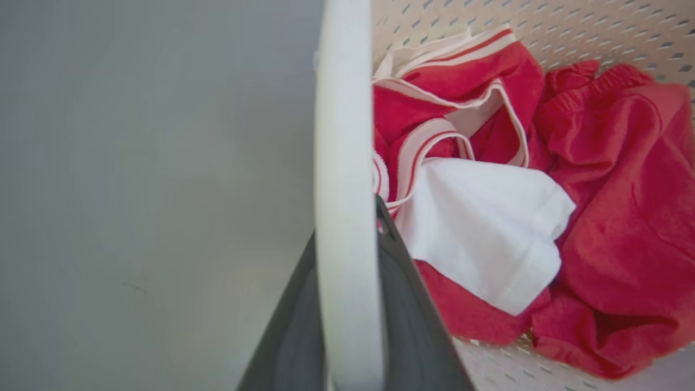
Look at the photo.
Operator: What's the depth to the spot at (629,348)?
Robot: Approximately 5 in
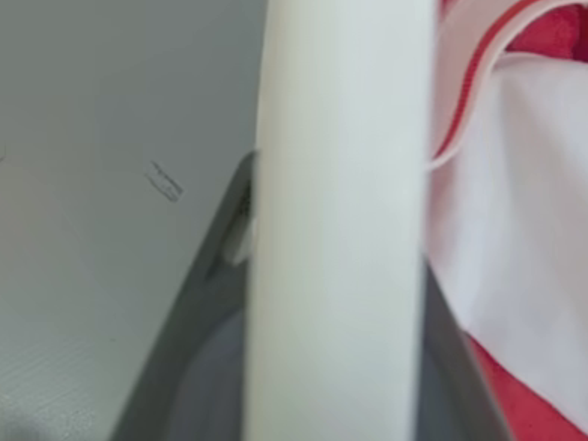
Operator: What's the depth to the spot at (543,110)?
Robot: Approximately 5 in
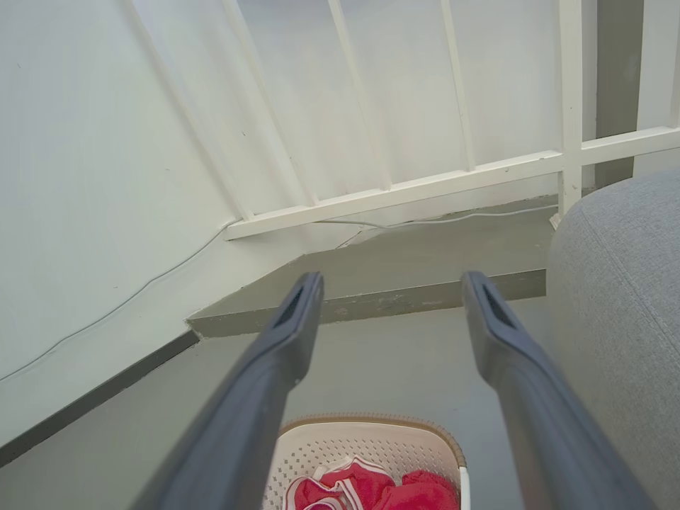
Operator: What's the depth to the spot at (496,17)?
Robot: Approximately 27 in
